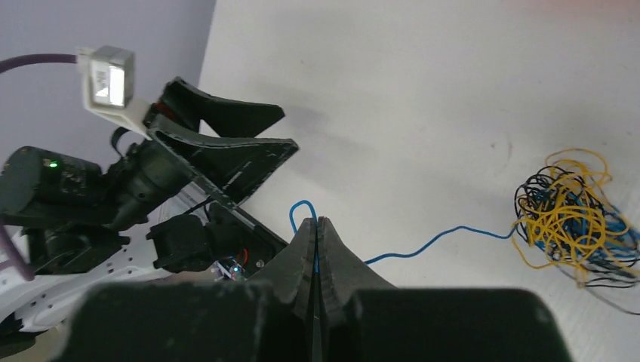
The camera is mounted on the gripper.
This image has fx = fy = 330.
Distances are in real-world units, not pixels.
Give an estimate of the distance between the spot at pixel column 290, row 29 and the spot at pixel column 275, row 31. 1.4 in
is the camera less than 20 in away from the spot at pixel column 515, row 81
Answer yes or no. yes
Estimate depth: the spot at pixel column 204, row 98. 13.7 in
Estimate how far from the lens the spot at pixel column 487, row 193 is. 13.1 in
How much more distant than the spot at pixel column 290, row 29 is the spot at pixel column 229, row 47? 4.2 in
